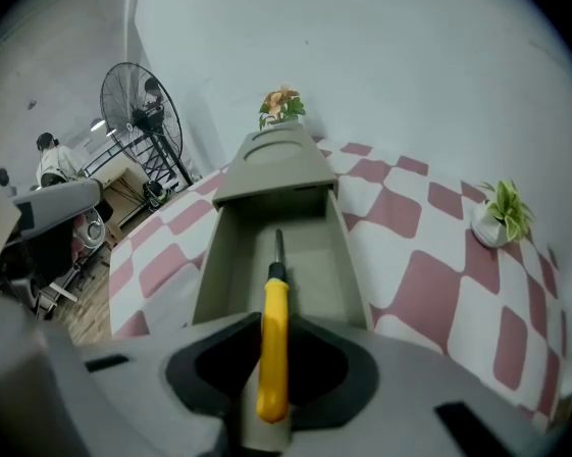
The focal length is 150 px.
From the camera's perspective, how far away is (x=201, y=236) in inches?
8.18

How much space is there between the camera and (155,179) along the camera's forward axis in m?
2.19

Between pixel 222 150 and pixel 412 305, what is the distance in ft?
3.45

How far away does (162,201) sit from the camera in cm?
198.1

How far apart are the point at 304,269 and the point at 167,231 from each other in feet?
0.81

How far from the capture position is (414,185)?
212mm

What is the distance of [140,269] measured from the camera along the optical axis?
18.2cm

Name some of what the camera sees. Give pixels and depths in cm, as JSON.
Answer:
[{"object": "long grey container", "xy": [278, 164], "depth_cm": 16.5}, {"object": "yellow-handled screwdriver", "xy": [274, 337], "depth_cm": 9.2}]

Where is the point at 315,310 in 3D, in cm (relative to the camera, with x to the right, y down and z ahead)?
(2.4, 6.7, 11.5)

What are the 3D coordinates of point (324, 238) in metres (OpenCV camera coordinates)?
(0.040, 0.010, 0.157)

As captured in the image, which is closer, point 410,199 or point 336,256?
point 336,256

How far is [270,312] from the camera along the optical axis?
102 millimetres

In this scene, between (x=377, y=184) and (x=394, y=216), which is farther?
(x=377, y=184)

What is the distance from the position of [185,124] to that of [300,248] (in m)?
1.49

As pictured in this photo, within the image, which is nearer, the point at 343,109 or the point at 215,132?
the point at 343,109

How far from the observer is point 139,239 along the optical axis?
23.7cm

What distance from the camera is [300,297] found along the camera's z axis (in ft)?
0.40

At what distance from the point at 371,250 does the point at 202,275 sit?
158mm
